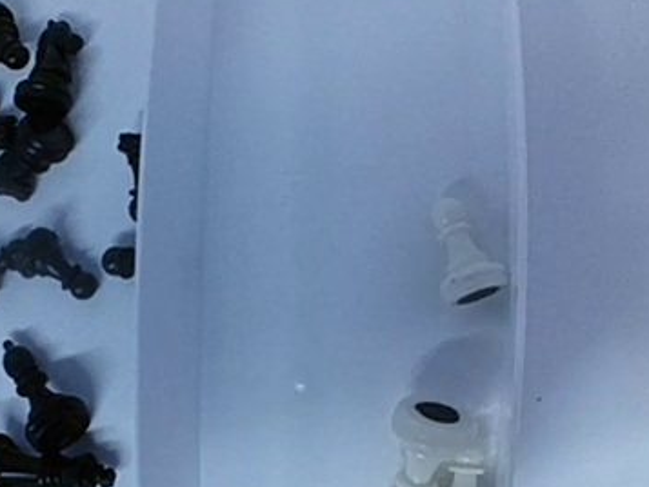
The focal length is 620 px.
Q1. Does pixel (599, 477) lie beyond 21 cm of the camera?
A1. no

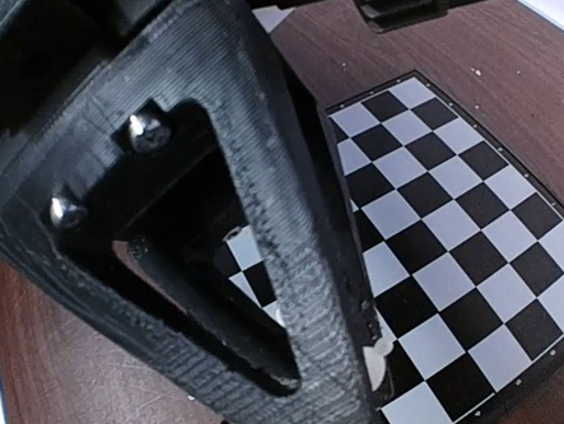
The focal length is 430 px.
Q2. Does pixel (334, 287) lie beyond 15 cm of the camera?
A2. no

